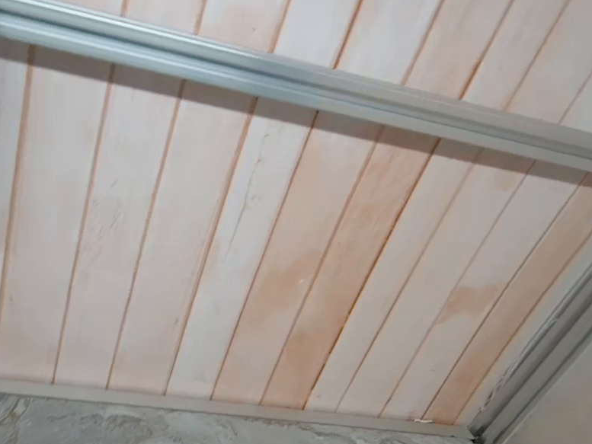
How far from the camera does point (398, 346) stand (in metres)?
0.716

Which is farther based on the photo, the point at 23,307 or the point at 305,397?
the point at 305,397

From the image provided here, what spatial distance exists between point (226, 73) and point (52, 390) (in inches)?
14.68

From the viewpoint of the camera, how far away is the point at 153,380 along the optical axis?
1.978 feet

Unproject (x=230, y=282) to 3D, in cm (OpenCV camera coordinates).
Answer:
(-7.4, 6.4, 58.2)

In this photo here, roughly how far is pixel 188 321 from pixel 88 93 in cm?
26.8

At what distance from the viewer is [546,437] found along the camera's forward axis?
0.779m

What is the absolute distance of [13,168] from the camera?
0.442 m

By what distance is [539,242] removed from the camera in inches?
28.22

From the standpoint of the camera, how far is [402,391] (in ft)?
2.481

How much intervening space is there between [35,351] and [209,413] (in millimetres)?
222

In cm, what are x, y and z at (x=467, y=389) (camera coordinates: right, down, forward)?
(21.6, 21.7, 79.8)

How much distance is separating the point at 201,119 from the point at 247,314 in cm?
22.5

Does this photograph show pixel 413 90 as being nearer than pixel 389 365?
Yes

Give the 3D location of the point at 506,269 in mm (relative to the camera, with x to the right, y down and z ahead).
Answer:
(228, 58, 719)

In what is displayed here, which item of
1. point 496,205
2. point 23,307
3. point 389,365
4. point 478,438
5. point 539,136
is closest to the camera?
point 23,307

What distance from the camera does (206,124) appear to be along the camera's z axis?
19.70 inches

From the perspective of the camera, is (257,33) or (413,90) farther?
(413,90)

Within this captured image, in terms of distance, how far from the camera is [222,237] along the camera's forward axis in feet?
1.824

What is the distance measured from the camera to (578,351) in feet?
2.534

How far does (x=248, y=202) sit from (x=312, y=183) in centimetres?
6.8

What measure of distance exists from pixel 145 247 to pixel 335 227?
0.208 meters

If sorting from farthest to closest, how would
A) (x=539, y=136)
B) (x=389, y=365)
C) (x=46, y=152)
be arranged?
(x=389, y=365) > (x=539, y=136) > (x=46, y=152)
